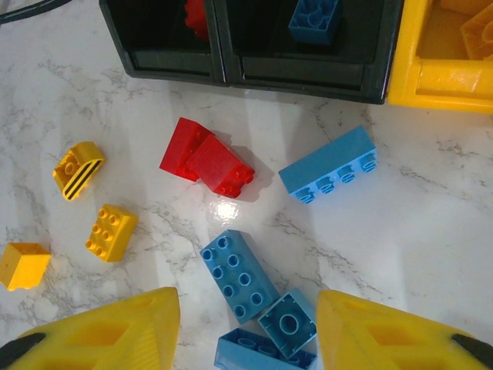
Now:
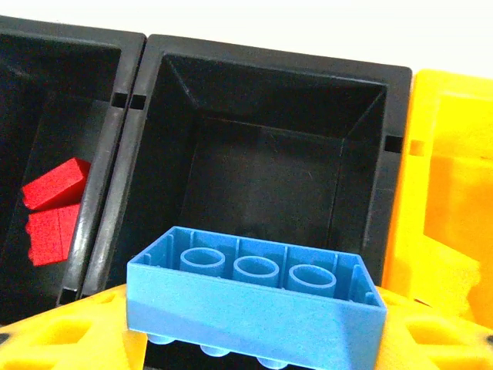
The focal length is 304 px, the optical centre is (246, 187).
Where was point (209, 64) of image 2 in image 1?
out of view
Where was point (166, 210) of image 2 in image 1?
out of view
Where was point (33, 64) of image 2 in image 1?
out of view
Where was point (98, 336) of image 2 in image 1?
on the gripper
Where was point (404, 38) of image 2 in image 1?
out of view
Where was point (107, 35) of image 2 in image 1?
out of view
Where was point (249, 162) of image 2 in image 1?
out of view
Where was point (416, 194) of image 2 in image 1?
out of view
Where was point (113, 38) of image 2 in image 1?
out of view
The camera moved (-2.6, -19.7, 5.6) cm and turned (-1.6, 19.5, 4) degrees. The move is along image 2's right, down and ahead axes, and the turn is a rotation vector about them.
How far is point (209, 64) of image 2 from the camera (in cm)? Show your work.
Match in image 1: out of view, so can't triangulate
Estimated depth ≈ 14.1 cm
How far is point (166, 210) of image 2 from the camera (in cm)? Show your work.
Match in image 1: out of view, so can't triangulate
Estimated depth ≈ 17.9 cm
